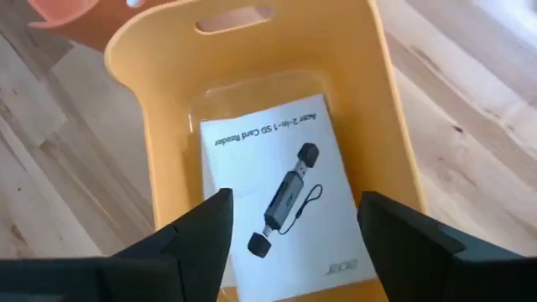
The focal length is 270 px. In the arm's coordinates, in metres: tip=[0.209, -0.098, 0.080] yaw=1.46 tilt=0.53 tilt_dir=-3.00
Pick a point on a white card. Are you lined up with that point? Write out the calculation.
White card: at (281, 201)
Spot straight below the gripper: (306, 197)
Offset right in the picture ≈ -0.017 m
Offset up in the picture ≈ -0.003 m
Picture right, in the arm's axes = (cos(yaw), sin(yaw)) = (cos(1.46), sin(1.46)) = (0.111, 0.994)
Picture up, in the arm's axes = (-sin(yaw), cos(yaw)) = (-0.994, 0.111)
Move = offset right × picture right + offset up × picture up = -0.017 × (0.111, 0.994) + (-0.003) × (-0.994, 0.111) = (0.001, -0.017) m
Target = tip + move = (0.209, -0.098) + (0.001, -0.017) = (0.210, -0.115) m
Length of the move = √(0.001² + (-0.017)²) = 0.017 m
Lined up (within 0.02 m)? 0.017 < 0.02, so yes
